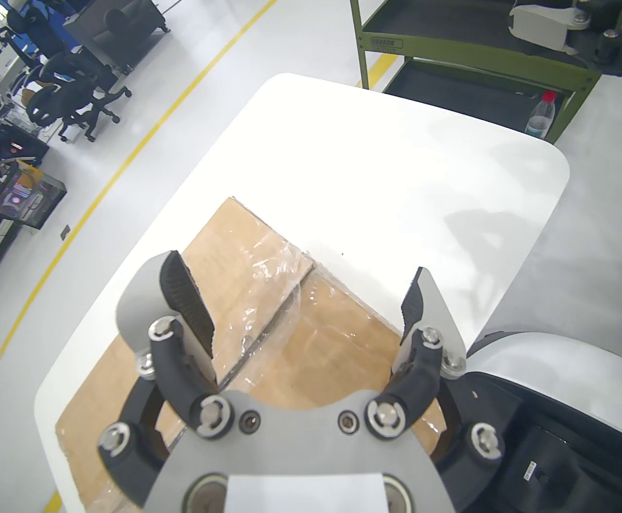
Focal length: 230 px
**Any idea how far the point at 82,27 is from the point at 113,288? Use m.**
3.25 m

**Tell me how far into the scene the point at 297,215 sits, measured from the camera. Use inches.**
15 in

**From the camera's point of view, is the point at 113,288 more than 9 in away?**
yes

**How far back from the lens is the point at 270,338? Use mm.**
170 mm

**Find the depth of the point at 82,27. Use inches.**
76 in

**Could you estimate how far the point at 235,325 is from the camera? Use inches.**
7 in

